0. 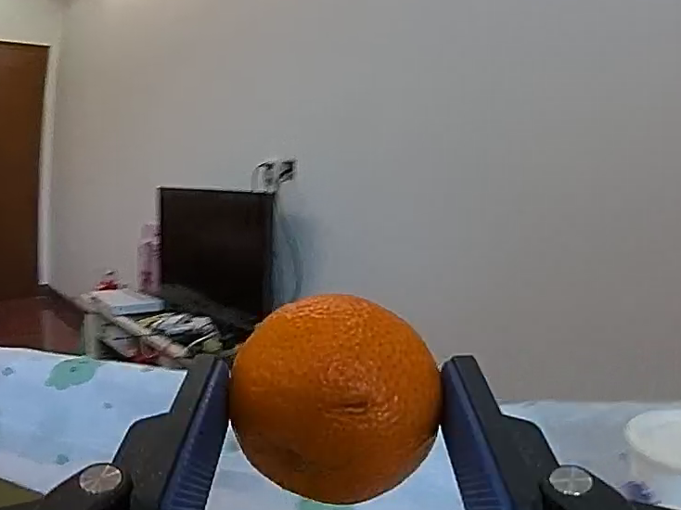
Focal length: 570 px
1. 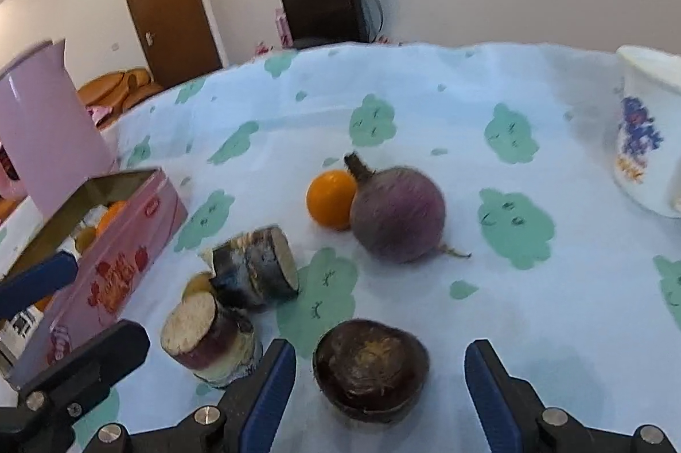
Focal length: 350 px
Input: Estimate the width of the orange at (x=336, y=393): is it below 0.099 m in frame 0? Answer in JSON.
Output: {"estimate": true}
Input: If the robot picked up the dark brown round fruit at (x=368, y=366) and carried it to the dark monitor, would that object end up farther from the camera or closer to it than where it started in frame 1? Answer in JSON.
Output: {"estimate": "farther"}
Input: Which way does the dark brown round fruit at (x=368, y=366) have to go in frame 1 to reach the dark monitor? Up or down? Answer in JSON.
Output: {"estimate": "up"}
